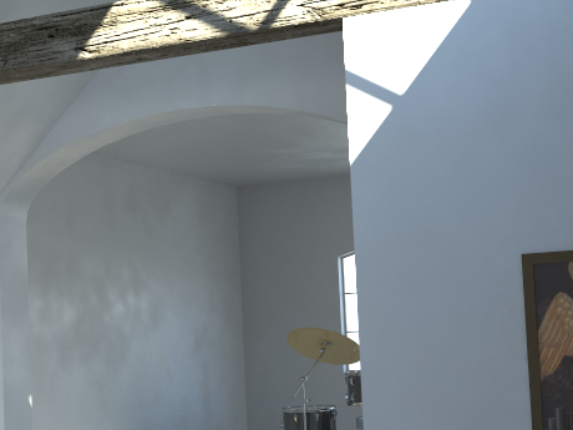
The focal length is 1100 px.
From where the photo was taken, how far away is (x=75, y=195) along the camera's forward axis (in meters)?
9.19

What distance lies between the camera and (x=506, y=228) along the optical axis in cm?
412

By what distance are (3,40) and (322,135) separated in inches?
163

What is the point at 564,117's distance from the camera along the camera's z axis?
4066mm

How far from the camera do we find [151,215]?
10.2 meters

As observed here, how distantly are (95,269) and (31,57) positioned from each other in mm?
4406

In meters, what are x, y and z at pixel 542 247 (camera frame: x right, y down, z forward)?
(0.95, 0.12, 4.06)

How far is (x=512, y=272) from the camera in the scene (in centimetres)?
410

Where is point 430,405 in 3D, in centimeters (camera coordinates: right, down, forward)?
(55, 73, 419)

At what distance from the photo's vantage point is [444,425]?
13.6ft

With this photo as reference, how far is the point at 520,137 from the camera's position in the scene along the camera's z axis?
4.13m

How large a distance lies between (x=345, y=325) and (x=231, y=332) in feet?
3.91

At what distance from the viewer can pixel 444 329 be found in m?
4.19

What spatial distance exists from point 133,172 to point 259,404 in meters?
3.01

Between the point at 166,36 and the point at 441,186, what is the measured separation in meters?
1.42

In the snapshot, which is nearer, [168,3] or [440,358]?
[440,358]

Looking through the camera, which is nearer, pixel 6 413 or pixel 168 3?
pixel 168 3

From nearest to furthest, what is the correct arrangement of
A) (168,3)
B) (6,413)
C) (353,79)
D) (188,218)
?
(353,79), (168,3), (6,413), (188,218)

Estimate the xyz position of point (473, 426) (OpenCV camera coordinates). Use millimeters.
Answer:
(707, 799, 4110)

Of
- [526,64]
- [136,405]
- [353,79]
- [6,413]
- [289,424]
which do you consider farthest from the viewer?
[136,405]

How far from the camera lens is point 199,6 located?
4.77m

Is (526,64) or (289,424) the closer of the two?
(526,64)

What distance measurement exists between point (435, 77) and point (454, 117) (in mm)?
177
